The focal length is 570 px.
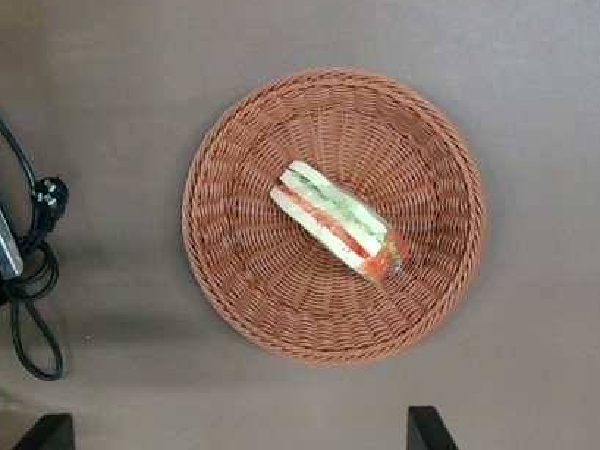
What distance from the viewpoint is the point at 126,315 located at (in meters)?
0.644

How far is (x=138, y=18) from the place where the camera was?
1.891ft

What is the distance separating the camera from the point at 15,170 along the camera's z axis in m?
0.614

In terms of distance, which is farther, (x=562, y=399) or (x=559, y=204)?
(x=562, y=399)

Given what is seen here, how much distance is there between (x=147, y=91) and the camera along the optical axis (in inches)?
23.25

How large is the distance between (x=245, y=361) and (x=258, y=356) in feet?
0.053

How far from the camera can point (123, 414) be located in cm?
67.0

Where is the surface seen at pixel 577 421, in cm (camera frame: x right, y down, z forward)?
(32.0, 22.7, 64.2)

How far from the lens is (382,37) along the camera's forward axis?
0.567 m

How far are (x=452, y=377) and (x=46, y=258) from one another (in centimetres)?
47.0

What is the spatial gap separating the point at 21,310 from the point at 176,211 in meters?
0.214

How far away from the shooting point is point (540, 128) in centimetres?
57.8

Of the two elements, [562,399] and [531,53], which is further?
[562,399]

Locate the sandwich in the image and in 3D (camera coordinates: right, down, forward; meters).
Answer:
[338, 219], at (0.034, -0.005, 0.505)

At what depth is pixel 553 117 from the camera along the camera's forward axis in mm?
575

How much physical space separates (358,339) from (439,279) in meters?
0.104

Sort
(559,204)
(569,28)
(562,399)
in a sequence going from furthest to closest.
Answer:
(562,399)
(559,204)
(569,28)

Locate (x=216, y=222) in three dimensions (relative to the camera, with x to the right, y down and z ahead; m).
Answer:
(-0.085, -0.003, 0.584)
